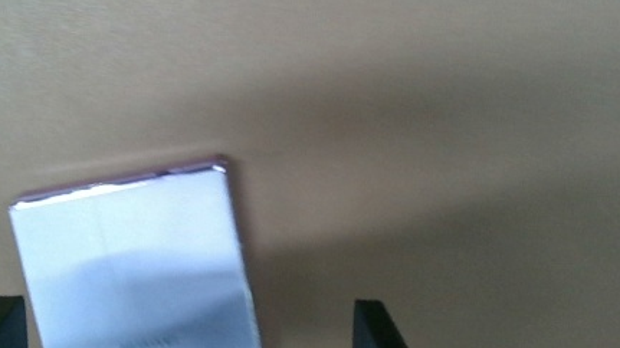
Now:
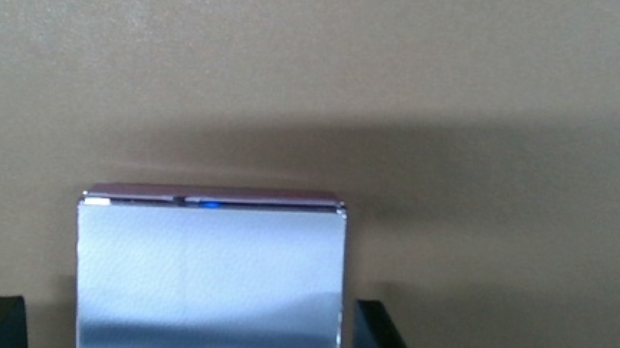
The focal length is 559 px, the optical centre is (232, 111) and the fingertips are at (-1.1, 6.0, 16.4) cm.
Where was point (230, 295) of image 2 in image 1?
[147, 256]
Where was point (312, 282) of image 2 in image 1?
[210, 230]
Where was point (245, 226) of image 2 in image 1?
[143, 197]
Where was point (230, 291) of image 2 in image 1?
[146, 252]
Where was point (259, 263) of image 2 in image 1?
[163, 225]
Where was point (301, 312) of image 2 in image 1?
[207, 256]
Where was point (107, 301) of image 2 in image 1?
[51, 283]
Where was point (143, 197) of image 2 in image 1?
[58, 193]
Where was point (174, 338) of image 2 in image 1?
[110, 299]
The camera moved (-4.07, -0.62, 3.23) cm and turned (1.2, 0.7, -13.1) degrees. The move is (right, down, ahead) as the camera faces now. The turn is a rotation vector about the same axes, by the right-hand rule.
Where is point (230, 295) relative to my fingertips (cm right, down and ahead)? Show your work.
Match in image 1: (147, 256)
Lens distortion: small
Corrected for the turn = (147, 256) rotated by (-1.2, -0.7, 13.1) degrees = (107, 245)
Parallax in x = 107 - 230 = -123 px
Pixels from centre = 107 - 232 = -125 px
Depth = (focal length × move right - pixels from centre × move ahead) / parallax = (559 × (-4.07) - (-125) × 3.23) / (-123) = (-2275.13 - (-403.75)) / (-123) = -1871.38 / (-123) = 15.2 cm
Right of the camera = (x - centre x) × depth / focal length = (230 - 232) × 15.2 / 559 = -0.1 cm
Down from the camera = (y - centre y) × depth / focal length = (295 - 111) × 15.2 / 559 = 5.0 cm
From the fingertips = (right, down, depth) - fingertips = (-0.1, 5.0, 15.2) - (-1.1, 6.0, 16.4) = (1.0, -1.0, -1.2) cm
Between the fingers? maybe
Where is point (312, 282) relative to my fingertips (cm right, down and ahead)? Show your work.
Match in image 1: (210, 230)
Lens distortion: small
Corrected for the turn = (210, 230) rotated by (-1.2, -0.7, 13.1) degrees = (175, 233)
Parallax in x = 175 - 312 = -137 px
Pixels from centre = 175 - 232 = -57 px
Depth = (focal length × move right - pixels from centre × move ahead) / parallax = (559 × (-4.07) - (-57) × 3.23) / (-137) = (-2275.13 - (-184.11)) / (-137) = -2091.02 / (-137) = 15.3 cm
Right of the camera = (x - centre x) × depth / focal length = (312 - 232) × 15.3 / 559 = 2.2 cm
Down from the camera = (y - centre y) × depth / focal length = (282 - 111) × 15.3 / 559 = 4.7 cm
From the fingertips = (right, down, depth) - fingertips = (2.2, 4.7, 15.3) - (-1.1, 6.0, 16.4) = (3.3, -1.3, -1.1) cm
Between the fingers? maybe
